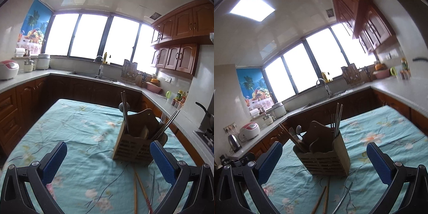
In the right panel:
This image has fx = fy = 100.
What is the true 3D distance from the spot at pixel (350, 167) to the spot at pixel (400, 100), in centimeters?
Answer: 50.4 centimeters
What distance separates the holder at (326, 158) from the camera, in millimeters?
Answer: 254 millimeters
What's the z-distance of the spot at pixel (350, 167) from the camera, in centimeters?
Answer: 28.1 centimeters
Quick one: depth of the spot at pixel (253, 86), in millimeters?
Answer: 1900 millimeters
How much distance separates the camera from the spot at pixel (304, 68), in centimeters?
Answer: 213.9 centimeters
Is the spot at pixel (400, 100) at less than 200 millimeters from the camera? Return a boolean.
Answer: False
